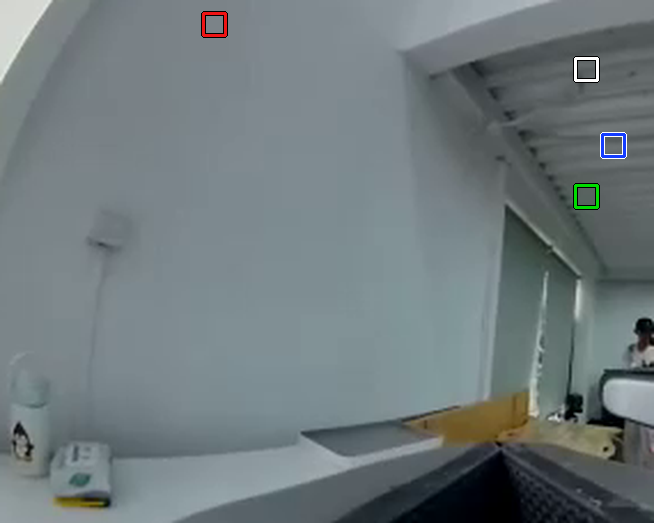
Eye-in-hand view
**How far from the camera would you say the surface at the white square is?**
1.38 m.

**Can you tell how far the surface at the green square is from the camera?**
2.54 m.

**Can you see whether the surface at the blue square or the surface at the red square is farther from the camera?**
The surface at the blue square.

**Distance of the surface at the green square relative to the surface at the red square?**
3.10 m.

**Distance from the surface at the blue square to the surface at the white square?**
0.78 m.

